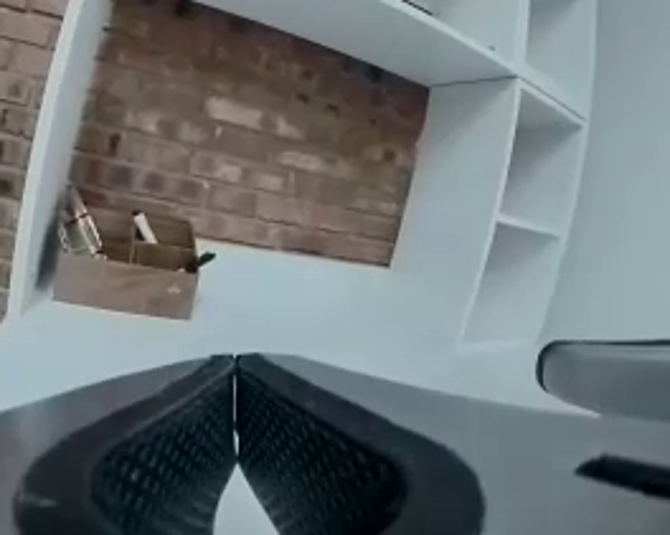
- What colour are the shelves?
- White
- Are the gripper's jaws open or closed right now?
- Closed, tips touching
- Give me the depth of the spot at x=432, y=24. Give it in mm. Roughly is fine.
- 515 millimetres
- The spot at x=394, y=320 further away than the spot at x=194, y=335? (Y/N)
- Y
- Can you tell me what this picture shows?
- A dark gripper with textured inner pads points toward a white shelving unit, where a brown box holding a few items sits in front of a brick-patterned backing.
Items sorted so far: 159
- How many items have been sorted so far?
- 159 items
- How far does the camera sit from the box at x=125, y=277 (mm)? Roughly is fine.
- 465 millimetres
